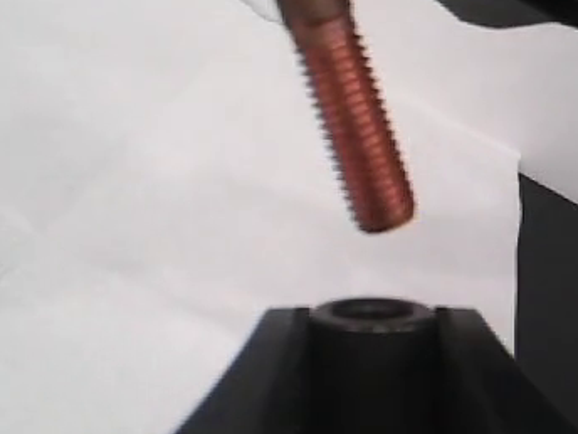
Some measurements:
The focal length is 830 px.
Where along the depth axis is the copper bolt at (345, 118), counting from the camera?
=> 91 millimeters
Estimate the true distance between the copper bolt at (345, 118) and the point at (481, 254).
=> 528 millimeters
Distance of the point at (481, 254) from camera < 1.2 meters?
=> yes
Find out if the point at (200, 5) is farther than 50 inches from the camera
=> no
